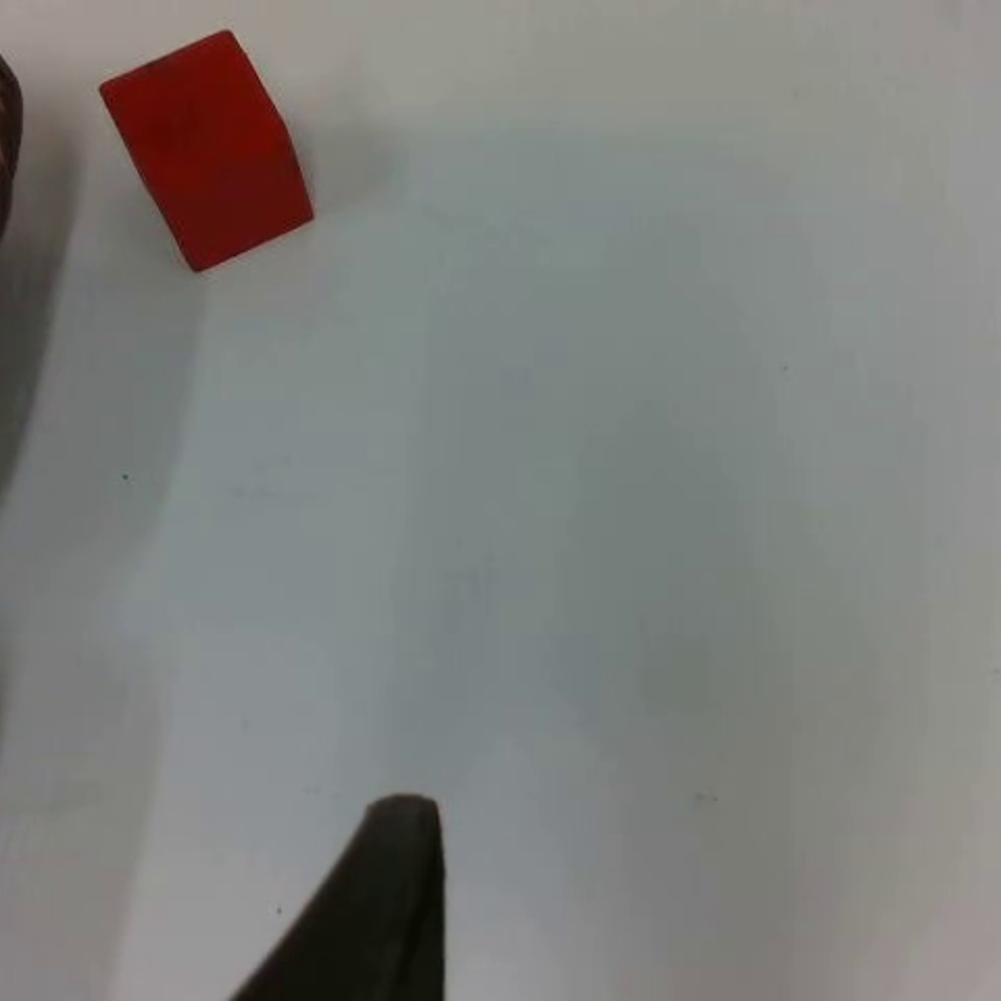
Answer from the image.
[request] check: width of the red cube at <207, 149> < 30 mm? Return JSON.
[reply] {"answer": false}
